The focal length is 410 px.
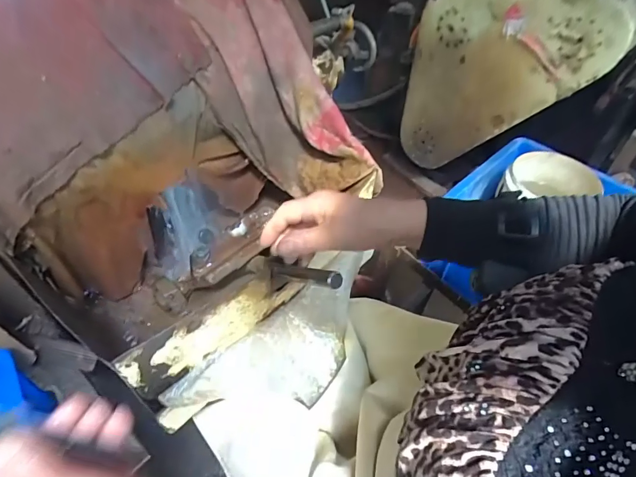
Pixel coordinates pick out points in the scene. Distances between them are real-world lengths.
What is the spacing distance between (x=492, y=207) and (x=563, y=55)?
1.078 m

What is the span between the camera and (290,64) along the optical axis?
0.611 meters

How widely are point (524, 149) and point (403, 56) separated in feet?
5.722

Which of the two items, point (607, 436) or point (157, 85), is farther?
point (157, 85)

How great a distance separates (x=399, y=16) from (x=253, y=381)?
2.156 m

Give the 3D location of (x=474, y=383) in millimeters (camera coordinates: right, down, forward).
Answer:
(85, 80, 223)

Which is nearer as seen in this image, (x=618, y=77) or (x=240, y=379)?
(x=240, y=379)

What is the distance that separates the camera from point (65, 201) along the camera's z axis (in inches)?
20.25

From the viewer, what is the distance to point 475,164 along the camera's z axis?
5.662 ft

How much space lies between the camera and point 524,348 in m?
0.227

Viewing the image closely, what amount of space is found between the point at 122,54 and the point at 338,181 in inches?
13.71

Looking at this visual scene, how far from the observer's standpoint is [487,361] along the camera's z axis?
23.7cm

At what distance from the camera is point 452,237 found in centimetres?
37.4

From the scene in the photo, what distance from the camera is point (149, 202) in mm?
615

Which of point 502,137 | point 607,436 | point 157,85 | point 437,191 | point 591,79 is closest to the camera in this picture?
point 607,436

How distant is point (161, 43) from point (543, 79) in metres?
1.168

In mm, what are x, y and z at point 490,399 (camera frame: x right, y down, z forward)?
(90, 85, 214)

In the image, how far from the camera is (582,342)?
0.224m

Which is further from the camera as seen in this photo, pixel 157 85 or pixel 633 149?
pixel 633 149

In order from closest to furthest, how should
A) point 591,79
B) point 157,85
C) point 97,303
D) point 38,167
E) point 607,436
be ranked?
1. point 607,436
2. point 38,167
3. point 157,85
4. point 97,303
5. point 591,79

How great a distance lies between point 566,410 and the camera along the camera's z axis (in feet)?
0.645

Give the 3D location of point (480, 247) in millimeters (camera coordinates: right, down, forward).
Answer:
(150, 8, 376)

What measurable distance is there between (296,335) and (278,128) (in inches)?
13.36
